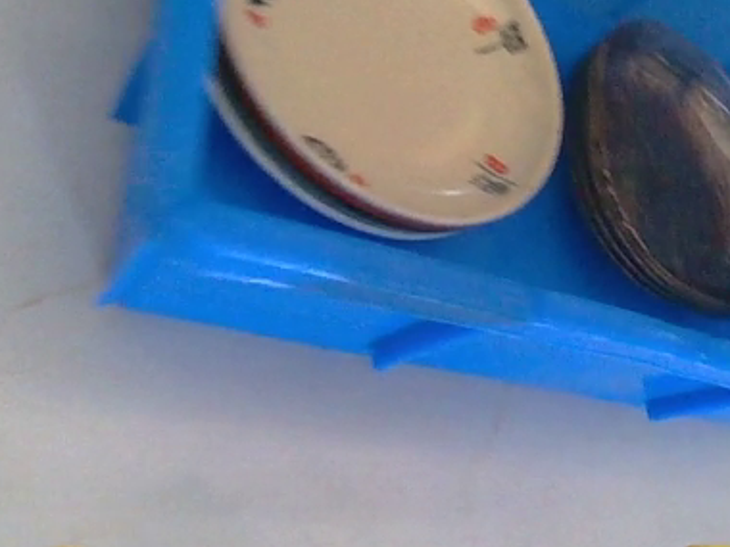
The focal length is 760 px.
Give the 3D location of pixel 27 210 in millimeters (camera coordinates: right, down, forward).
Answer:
(-105, -20, 237)

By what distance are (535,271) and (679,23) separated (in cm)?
17.8

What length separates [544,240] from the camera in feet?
1.140

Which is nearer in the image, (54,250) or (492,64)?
(54,250)

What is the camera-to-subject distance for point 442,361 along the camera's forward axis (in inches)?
11.42

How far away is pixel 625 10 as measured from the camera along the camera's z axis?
40.3 cm

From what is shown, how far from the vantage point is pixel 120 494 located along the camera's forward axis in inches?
8.86

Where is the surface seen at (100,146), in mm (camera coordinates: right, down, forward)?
(-89, -42, 256)

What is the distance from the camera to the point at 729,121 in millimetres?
414

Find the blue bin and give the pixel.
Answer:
[337, 298]

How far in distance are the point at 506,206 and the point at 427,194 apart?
0.031m

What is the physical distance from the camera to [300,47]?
0.910 feet

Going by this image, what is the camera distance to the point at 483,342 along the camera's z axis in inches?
9.84

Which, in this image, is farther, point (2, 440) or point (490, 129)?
point (490, 129)

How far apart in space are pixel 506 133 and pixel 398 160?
0.055 m

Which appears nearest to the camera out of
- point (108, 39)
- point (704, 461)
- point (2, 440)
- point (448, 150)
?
point (2, 440)

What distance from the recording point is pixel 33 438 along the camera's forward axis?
0.217 m

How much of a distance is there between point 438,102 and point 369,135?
41mm

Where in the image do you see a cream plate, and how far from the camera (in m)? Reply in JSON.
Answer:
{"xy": [392, 39], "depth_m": 0.305}
